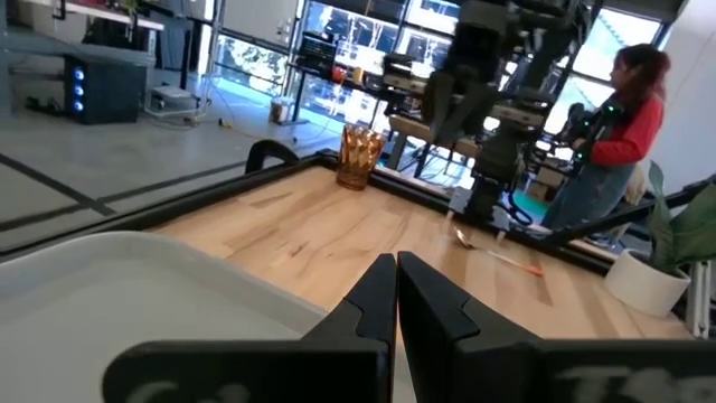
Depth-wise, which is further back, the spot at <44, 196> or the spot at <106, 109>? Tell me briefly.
The more distant is the spot at <106, 109>.
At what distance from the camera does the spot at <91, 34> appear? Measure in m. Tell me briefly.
That's 3.11 m.
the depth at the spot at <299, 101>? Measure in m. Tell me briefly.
The depth is 4.29 m.
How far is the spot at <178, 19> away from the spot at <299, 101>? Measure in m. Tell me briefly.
Looks like 1.46 m.
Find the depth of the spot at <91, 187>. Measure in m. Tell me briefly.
Roughly 2.10 m.
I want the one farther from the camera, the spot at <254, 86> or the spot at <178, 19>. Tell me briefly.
The spot at <254, 86> is further.
